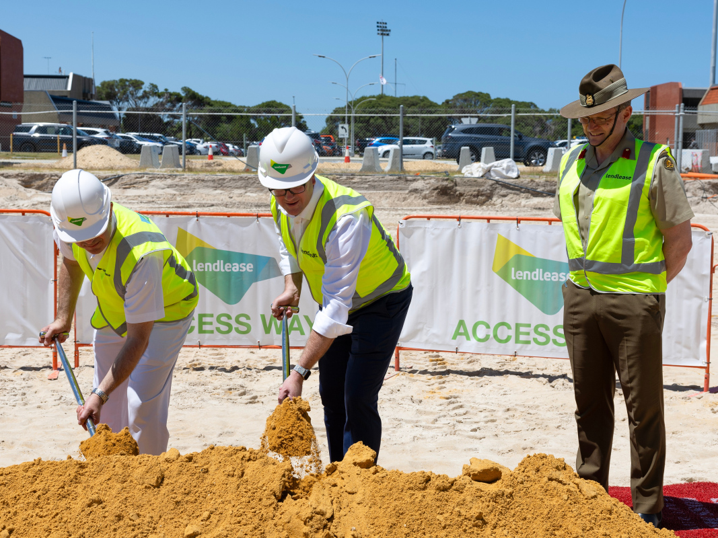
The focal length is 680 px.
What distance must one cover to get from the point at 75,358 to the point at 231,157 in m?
18.9

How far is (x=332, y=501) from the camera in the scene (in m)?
2.27

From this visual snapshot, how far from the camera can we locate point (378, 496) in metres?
2.28

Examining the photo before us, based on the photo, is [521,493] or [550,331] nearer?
[521,493]

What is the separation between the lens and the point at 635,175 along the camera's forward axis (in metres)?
3.34

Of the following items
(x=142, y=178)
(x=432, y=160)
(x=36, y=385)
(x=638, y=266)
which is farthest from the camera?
(x=432, y=160)

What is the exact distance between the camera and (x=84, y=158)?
2136cm

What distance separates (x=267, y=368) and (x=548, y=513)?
4922mm

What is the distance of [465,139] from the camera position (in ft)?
75.5

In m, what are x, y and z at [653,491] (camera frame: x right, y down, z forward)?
(1.49, 1.13, 3.46)

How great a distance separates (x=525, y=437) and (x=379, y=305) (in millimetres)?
2351

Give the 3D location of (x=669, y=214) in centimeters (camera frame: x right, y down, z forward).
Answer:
(149, -26, 327)

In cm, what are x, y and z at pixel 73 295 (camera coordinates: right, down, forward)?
(-167, 15, 391)

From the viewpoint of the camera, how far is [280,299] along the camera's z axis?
152 inches

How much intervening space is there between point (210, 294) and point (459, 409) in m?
2.78

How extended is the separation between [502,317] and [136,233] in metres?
4.20

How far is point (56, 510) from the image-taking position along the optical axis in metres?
2.23

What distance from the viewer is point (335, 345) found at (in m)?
3.67

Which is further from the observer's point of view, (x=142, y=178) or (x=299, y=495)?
(x=142, y=178)

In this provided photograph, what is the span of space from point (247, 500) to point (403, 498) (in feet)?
1.70

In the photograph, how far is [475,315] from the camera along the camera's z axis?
22.3 ft

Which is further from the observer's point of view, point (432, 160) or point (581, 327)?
point (432, 160)

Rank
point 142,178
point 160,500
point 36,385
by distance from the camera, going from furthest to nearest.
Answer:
1. point 142,178
2. point 36,385
3. point 160,500
